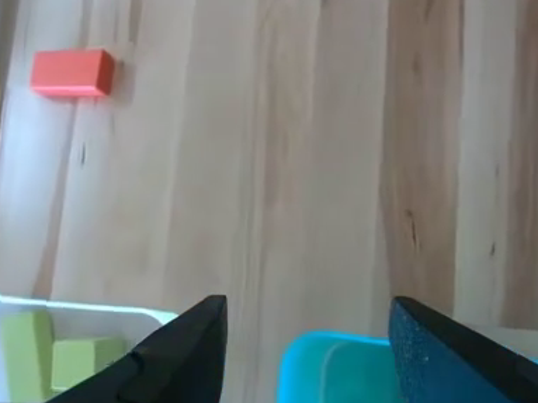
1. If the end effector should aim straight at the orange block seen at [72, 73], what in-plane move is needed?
157 mm to the left / 57 mm up
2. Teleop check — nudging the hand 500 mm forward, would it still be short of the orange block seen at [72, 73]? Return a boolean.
false
